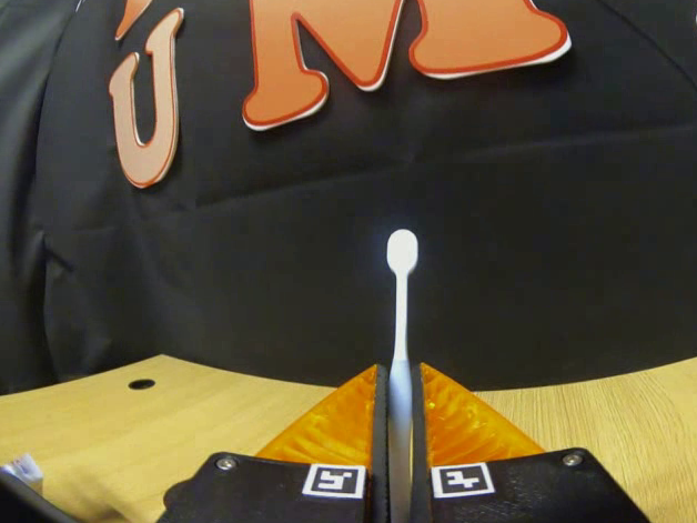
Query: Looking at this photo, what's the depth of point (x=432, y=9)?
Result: Somewhere near 9.9in.
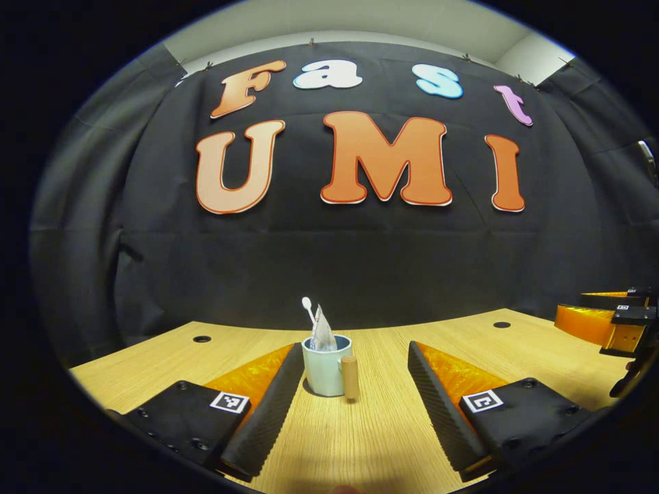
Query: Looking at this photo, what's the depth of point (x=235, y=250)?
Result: Somewhere near 23.8in.
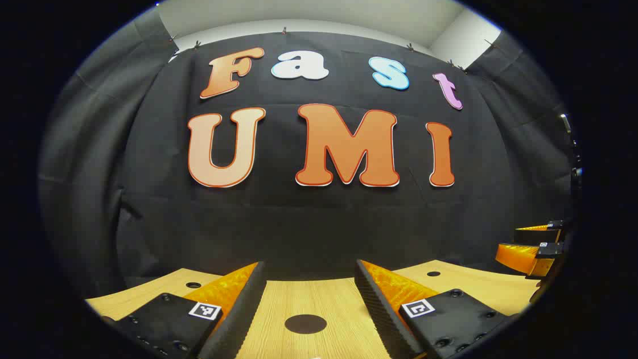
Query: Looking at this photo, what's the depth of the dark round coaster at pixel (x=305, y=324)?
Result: Somewhere near 9.9in.
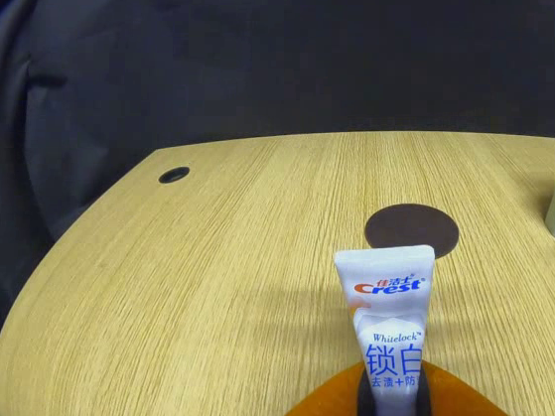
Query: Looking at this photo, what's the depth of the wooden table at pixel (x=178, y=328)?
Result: Somewhere near 10.4in.
